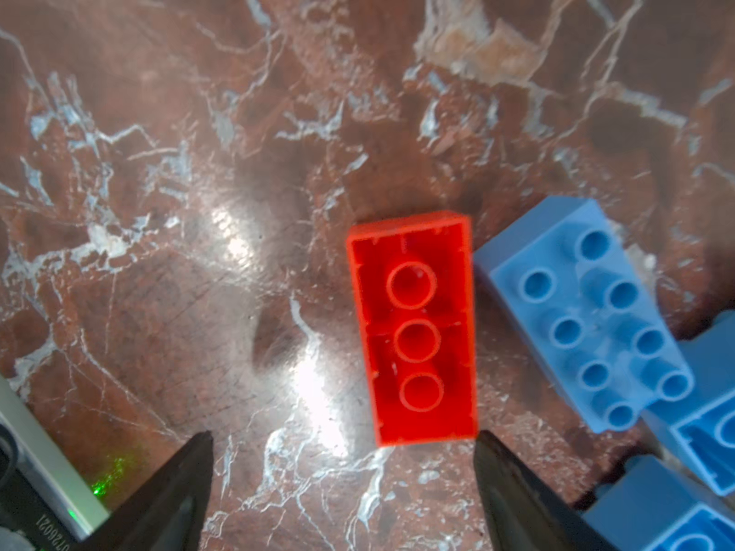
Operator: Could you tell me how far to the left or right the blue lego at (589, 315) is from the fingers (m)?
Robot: right by 0.072m
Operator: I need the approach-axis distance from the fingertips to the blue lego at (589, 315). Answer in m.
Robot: approximately 0.012m
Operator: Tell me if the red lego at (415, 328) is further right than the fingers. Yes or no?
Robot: yes
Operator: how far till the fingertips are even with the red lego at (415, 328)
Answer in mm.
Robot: approximately 17mm
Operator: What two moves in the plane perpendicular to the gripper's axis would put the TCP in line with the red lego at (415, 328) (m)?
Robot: right by 0.024m, up by 0.030m
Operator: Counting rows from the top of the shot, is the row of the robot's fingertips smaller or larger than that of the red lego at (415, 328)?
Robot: larger
